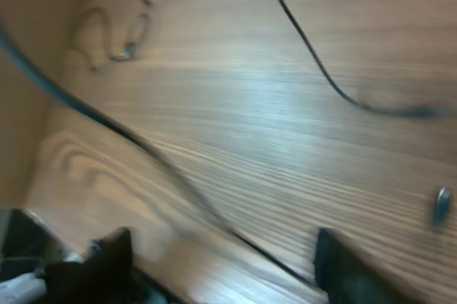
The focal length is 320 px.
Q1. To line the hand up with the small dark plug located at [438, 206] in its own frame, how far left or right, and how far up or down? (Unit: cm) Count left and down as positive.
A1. (-19.8, 12.6)

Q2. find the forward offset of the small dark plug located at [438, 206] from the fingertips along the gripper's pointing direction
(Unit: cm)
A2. 17.4

